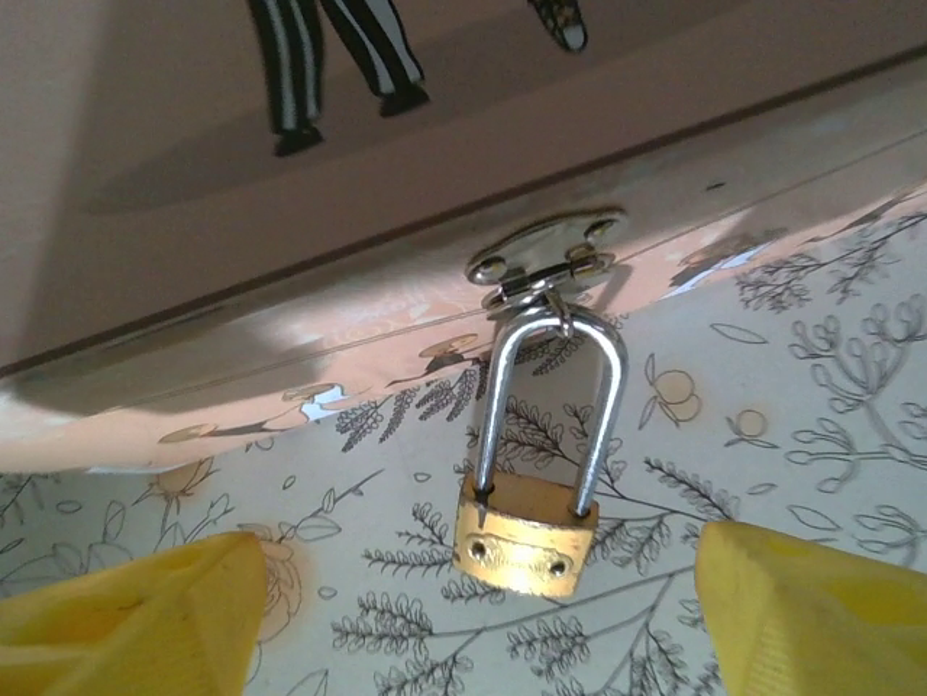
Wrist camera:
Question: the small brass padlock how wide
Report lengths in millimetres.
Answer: 24

